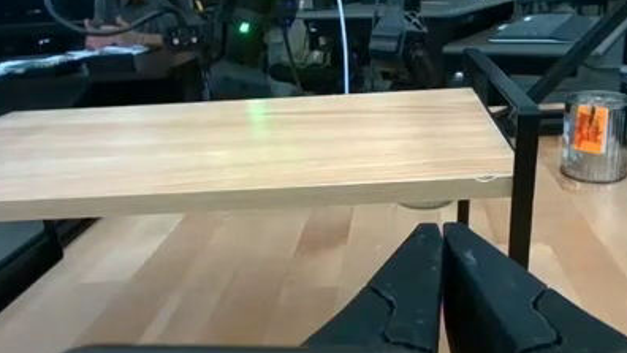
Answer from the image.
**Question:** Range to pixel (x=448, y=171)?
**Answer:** 0.254 meters or so.

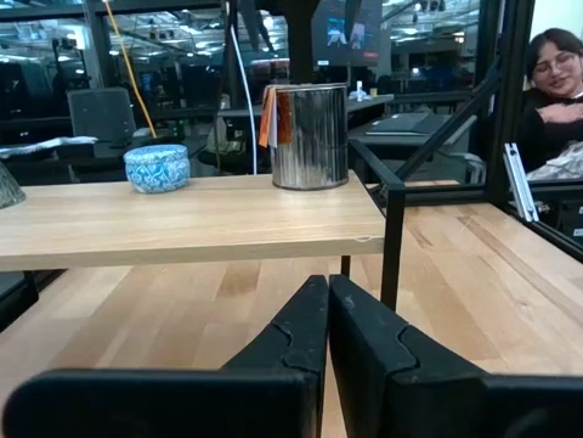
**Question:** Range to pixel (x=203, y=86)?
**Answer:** 3.178 meters or so.

